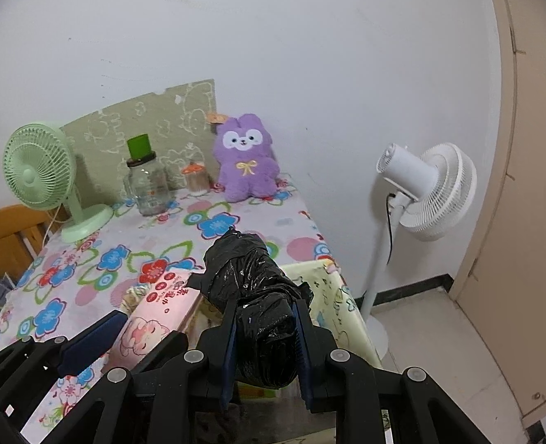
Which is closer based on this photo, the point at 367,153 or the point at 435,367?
the point at 367,153

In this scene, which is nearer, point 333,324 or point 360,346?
point 360,346

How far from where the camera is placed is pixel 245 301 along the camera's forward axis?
0.370 ft

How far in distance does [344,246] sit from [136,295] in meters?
0.776

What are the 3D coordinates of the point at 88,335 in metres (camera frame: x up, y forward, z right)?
(-0.059, 0.100, -0.100)

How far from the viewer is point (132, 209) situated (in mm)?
602

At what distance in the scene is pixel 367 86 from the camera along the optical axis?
61.0 centimetres

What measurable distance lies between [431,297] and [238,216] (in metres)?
1.184

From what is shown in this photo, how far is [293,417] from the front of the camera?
0.163 m

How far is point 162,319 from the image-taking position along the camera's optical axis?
12.8cm

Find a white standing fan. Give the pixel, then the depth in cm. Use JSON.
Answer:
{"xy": [427, 193], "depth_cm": 57.4}

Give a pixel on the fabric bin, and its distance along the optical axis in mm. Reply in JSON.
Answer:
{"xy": [332, 291], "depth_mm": 203}

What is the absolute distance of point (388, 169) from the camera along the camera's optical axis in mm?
581

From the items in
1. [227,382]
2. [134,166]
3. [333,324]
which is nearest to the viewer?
[227,382]

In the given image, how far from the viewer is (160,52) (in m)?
0.488

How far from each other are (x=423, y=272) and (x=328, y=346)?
48.44 inches

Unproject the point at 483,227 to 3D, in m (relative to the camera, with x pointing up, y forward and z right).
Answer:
(0.000, 0.848, 0.946)

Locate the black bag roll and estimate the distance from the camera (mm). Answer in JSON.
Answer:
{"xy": [257, 304], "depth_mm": 105}

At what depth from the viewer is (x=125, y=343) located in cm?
11.7

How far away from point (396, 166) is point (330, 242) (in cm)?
38.0
